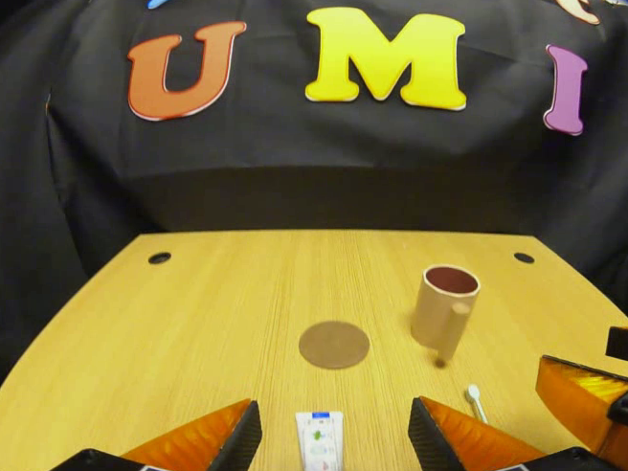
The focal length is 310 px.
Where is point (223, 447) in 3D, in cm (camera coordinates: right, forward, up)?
(-3.7, 8.4, -8.6)

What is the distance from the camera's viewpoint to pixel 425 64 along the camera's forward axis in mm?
530

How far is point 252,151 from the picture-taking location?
626 mm

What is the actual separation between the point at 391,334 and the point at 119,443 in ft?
1.208

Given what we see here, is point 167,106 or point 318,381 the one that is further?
point 167,106

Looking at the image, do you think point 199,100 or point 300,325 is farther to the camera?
point 199,100

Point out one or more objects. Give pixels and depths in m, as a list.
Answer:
- wooden desktop [180, 334]: 0.375 m
- round brown coaster [334, 345]: 0.355 m

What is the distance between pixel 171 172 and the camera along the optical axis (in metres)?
0.638

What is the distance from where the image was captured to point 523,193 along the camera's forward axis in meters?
0.635

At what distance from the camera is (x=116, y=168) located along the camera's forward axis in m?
0.626

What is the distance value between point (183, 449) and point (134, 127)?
29.29 inches

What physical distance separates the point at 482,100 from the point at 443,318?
564 millimetres

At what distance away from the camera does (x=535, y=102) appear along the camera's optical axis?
1.662 ft

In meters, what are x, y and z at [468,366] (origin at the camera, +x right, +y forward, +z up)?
(0.183, 0.297, -0.170)

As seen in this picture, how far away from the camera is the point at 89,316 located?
1.299 feet

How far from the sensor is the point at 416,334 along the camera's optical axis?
0.356 metres

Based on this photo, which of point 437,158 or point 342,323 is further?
point 437,158

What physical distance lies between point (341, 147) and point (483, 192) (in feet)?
1.159
